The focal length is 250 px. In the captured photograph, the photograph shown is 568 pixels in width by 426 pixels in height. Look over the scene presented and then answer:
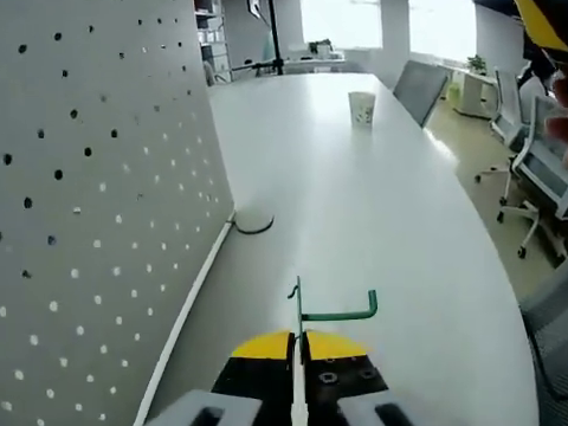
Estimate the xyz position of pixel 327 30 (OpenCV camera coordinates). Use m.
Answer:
(0.837, -3.720, 4.046)

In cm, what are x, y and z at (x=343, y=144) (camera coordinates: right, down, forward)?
(12.4, -14.2, 50.0)

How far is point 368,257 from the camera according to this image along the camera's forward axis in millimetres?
262

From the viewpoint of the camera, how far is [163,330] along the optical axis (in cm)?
19.1

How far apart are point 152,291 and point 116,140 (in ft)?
0.401

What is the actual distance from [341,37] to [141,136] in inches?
213.42

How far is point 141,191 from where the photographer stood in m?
0.169

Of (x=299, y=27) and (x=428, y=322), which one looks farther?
(x=299, y=27)

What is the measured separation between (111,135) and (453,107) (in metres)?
4.926

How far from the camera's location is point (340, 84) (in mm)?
1124

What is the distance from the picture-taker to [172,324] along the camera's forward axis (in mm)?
204

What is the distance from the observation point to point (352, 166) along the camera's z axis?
0.425 m

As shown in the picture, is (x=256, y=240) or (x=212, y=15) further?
(x=212, y=15)

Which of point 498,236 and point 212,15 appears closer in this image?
point 498,236

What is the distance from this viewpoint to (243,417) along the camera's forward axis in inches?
1.84

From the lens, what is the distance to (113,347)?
129mm

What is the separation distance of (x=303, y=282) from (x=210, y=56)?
4248 millimetres

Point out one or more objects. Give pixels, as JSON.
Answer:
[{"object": "green hook", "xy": [330, 316]}]
